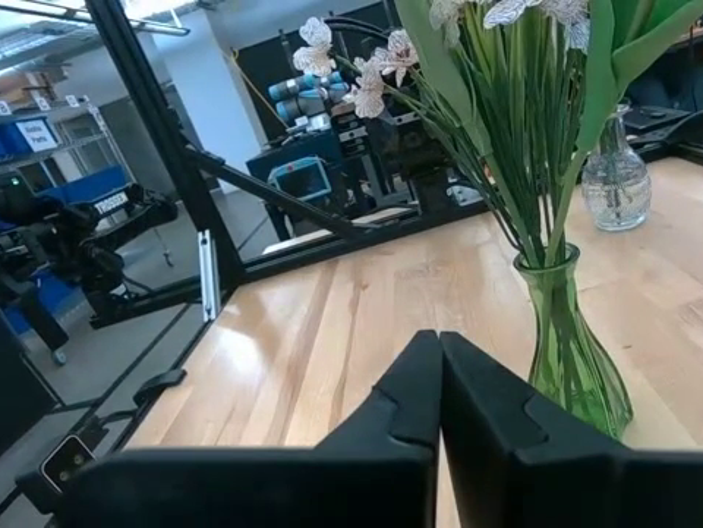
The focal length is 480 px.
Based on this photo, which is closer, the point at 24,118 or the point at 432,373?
the point at 432,373

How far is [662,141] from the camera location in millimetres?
670

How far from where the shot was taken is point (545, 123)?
0.737ft

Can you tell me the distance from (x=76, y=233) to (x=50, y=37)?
15.019 feet

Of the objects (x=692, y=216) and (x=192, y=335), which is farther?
(x=192, y=335)

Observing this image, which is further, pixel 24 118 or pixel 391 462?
pixel 24 118

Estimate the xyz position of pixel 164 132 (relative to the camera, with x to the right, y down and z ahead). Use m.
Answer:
(-0.273, -0.193, 0.724)

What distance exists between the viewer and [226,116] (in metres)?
4.995

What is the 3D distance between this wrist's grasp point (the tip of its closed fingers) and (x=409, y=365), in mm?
27

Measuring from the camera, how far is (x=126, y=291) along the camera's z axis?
0.869 meters

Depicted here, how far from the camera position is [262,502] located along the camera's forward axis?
3.5 centimetres

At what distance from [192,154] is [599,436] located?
0.753 meters

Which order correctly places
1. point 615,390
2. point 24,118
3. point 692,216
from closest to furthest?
point 615,390 < point 692,216 < point 24,118

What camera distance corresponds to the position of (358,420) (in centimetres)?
6.4

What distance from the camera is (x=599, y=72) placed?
0.608 feet

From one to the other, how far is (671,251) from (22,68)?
5262 mm

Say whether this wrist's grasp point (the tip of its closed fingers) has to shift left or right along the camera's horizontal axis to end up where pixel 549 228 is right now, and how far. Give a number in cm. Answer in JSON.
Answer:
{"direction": "right", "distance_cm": 8.7}

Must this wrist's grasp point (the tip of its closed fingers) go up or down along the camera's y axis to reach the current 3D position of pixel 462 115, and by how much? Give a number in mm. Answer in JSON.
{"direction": "up", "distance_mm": 89}

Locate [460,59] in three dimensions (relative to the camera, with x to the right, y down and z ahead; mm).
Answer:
(48, -89, 202)

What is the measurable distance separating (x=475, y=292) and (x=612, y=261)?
0.146 metres

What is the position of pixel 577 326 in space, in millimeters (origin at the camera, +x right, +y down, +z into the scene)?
(132, 36, 262)

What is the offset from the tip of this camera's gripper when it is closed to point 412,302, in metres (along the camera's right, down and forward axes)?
(0.051, 0.026, 0.436)

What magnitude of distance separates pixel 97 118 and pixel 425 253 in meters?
4.712

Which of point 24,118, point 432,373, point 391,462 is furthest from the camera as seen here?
point 24,118

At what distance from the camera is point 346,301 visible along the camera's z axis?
2.013ft

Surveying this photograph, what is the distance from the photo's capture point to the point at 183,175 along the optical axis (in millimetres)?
744
